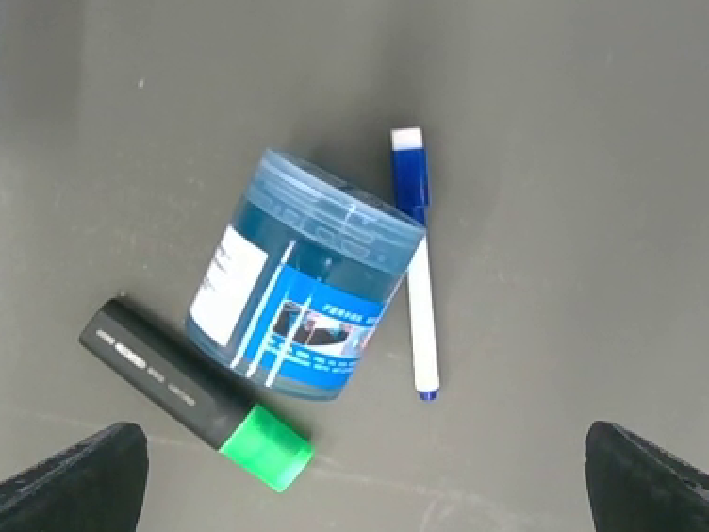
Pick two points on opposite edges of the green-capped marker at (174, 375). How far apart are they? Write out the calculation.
Real span ≈ 10.4 cm
Endpoints: (97, 315), (298, 471)
Apparent span = sqrt((298 - 97)^2 + (471 - 315)^2) = 254 px
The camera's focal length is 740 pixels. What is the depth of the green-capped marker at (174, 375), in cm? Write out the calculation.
Depth = focal length * real span / apparent span = 740 * 10.4 / 254 = 30.3 cm
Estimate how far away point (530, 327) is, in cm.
31.8
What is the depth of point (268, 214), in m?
0.24
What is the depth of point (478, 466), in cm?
33.5
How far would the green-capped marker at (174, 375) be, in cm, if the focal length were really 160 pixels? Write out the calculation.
Depth = focal length * real span / apparent span = 160 * 10.4 / 254 = 6.6 cm
